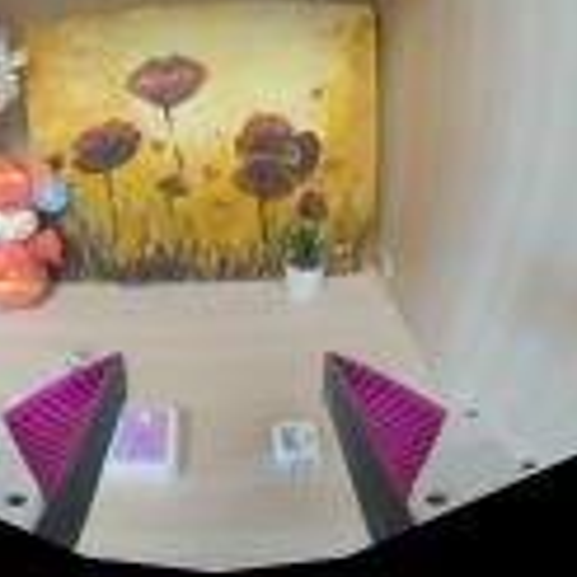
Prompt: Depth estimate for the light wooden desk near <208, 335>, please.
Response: 52.5 cm.

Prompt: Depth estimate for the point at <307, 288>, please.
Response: 57.8 cm.

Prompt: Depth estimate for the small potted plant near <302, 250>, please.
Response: 57.3 cm.

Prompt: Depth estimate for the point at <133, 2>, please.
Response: 43.6 cm.

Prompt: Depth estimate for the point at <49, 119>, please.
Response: 46.2 cm.

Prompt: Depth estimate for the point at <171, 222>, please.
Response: 55.4 cm.

